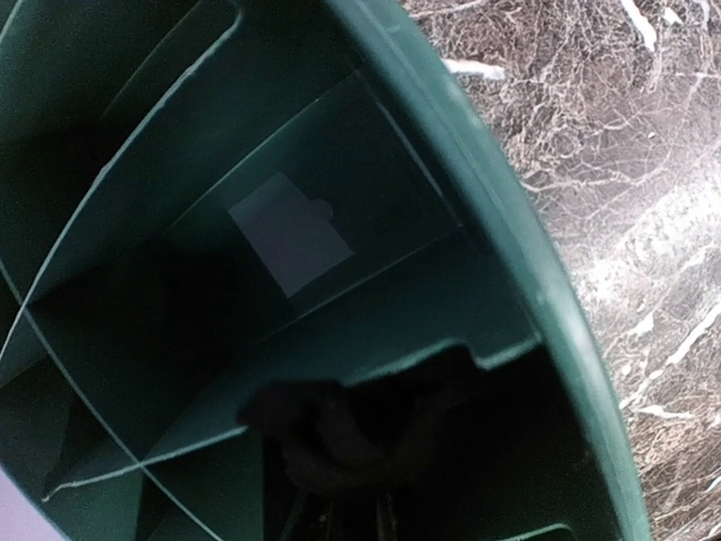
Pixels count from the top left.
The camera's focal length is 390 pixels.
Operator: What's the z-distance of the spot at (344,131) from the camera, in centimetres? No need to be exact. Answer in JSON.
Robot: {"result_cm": 11}
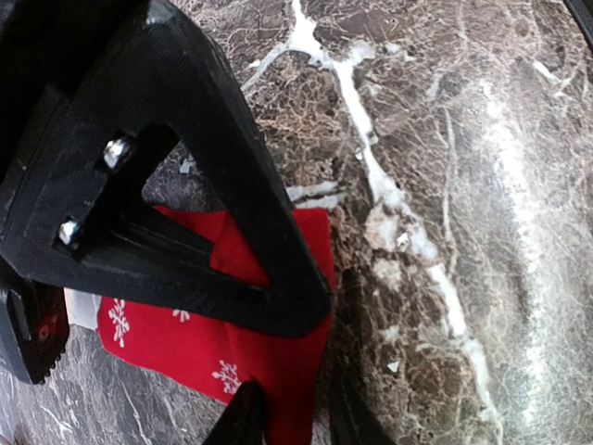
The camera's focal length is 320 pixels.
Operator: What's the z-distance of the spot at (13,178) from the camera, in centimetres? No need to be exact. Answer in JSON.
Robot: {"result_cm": 4}
